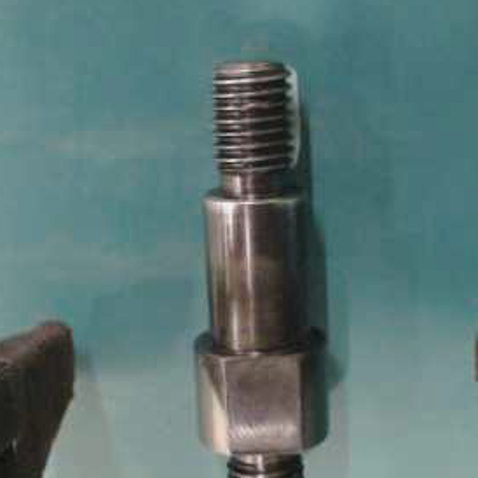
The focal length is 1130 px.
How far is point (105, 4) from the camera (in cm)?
15.4
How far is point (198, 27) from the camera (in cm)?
15.6
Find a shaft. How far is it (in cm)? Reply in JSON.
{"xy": [253, 351], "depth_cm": 15.7}
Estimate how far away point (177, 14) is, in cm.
15.5
